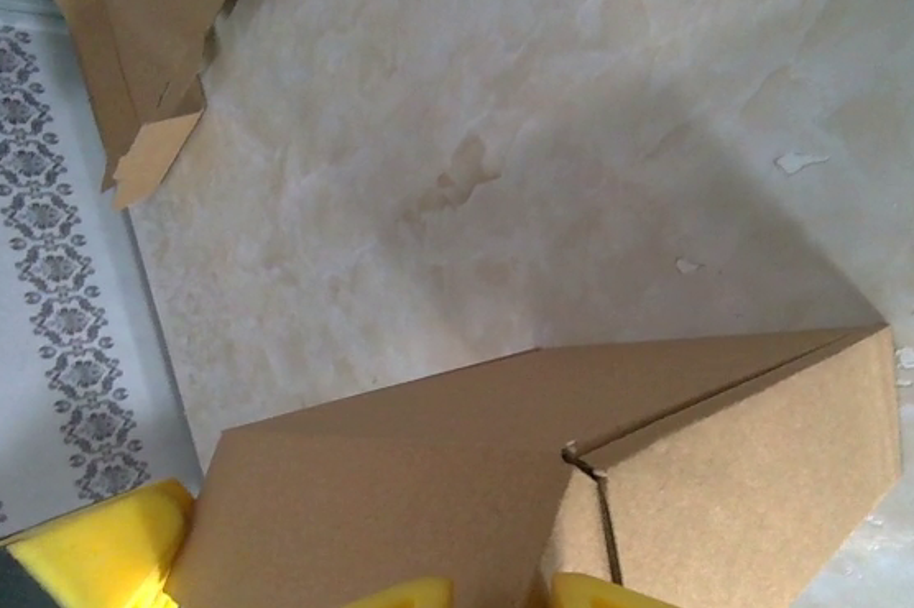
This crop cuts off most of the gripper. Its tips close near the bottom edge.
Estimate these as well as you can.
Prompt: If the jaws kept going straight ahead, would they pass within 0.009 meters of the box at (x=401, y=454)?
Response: No.

